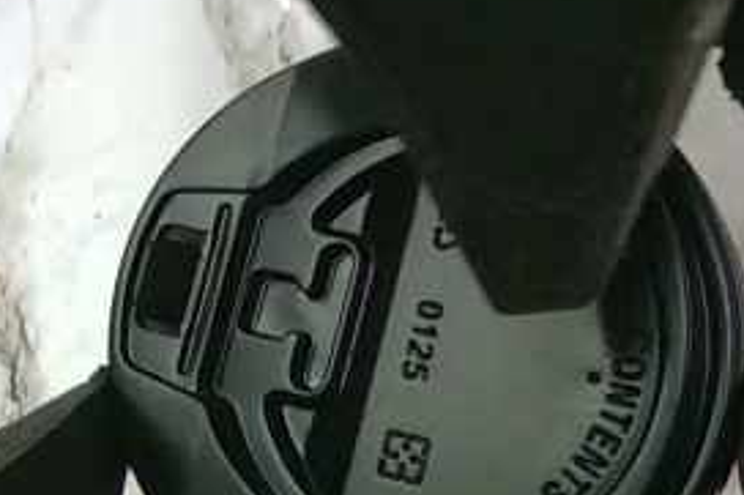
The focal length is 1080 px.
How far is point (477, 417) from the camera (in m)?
0.135
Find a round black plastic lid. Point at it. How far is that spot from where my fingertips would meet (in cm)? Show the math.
Where the fingertips would meet: pixel (428, 410), depth ≈ 14.9 cm
Round black plastic lid: pixel (419, 479), depth ≈ 13.5 cm
Ahead = object depth - fingertip depth = 13.5 - 14.9 = -1.4 cm
Right of the fingertips ≈ -0.1 cm
Down from the fingertips ≈ 0.7 cm
Total distance = √(ahead² + right² + down²) = √((-1.4)² + (-0.1)² + 0.7²) = 1.6 cm
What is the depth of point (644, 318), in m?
0.133
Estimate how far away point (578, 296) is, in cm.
10.3
